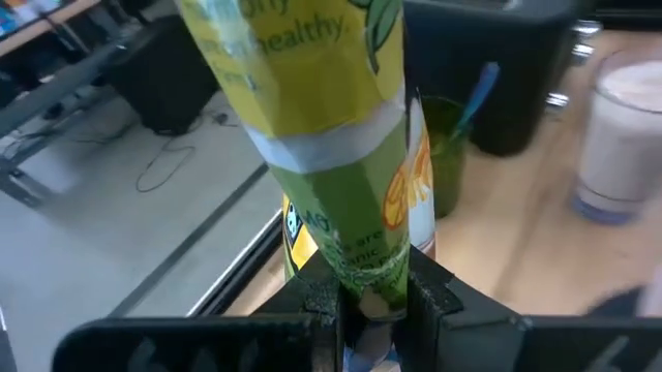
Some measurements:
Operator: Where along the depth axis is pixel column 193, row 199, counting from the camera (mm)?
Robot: 1898 mm
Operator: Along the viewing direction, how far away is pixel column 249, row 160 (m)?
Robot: 1.989 m
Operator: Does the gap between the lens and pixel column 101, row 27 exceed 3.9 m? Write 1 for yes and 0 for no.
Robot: 0
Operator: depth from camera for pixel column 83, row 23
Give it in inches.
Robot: 87.9 in
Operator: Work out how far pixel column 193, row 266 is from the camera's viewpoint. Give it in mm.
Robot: 1576 mm
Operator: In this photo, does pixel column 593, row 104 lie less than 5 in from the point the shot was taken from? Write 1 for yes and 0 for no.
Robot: 0
